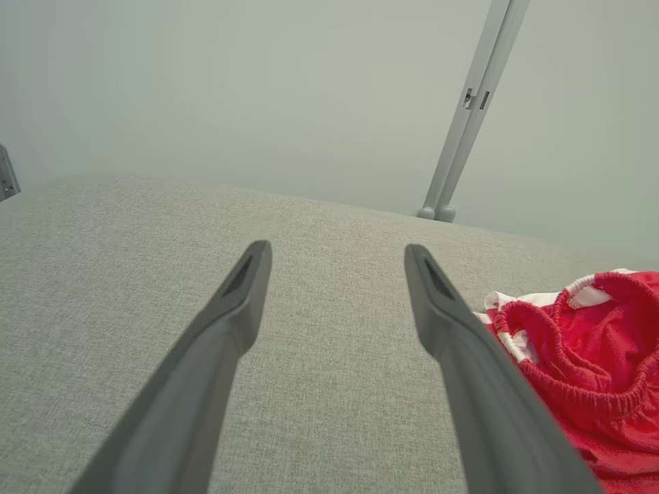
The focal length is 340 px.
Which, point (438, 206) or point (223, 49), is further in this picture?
point (438, 206)

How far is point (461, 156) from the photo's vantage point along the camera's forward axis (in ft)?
2.283

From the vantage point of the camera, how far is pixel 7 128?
65.7 centimetres

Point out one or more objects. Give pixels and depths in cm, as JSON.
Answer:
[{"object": "garment", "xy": [630, 371], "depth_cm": 20.0}]

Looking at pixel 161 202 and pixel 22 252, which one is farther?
pixel 161 202

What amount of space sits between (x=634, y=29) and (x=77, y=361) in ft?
2.984

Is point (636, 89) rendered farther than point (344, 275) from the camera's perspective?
Yes

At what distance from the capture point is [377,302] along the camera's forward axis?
279 millimetres

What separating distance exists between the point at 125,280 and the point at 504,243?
41.2 centimetres

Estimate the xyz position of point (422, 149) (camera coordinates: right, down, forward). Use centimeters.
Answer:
(19.1, -20.0, 68.2)

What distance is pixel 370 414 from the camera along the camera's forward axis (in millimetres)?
203

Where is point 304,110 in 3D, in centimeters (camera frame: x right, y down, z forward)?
(-4.7, -26.4, 63.6)

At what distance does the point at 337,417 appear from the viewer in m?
0.199

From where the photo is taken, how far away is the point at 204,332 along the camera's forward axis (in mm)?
70

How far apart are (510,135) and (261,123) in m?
0.502

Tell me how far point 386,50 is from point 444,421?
58.6 cm

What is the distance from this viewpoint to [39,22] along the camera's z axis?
0.546 metres

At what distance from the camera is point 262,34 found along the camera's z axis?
56.4 cm
